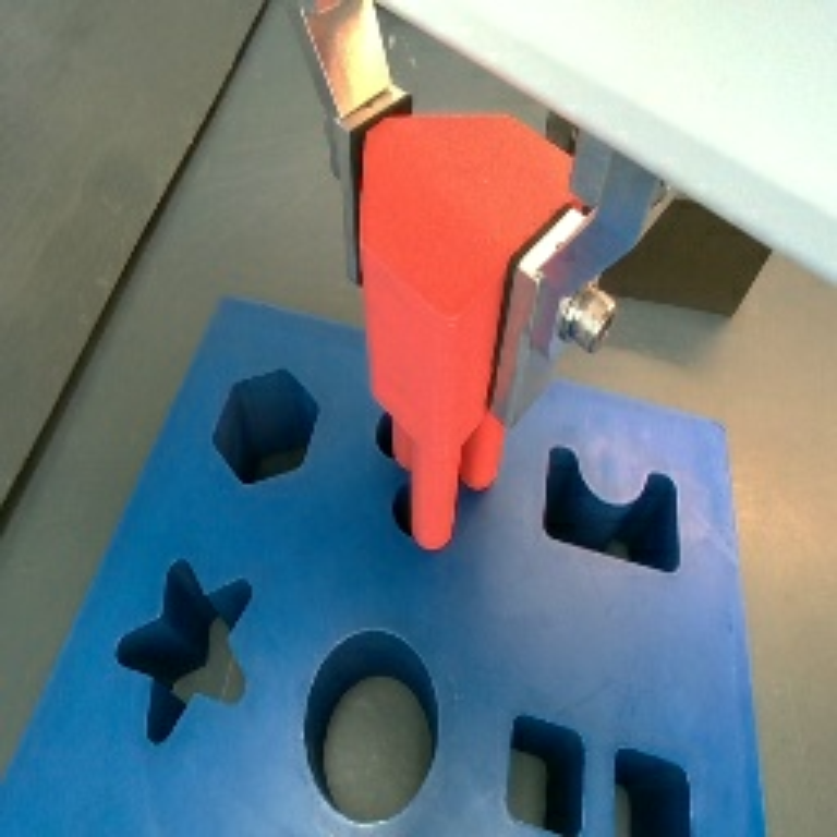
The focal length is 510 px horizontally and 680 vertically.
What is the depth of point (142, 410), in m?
0.270
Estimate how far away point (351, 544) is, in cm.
18.7
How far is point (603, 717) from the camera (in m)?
0.164
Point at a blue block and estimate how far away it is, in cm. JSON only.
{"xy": [583, 616], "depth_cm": 17.7}
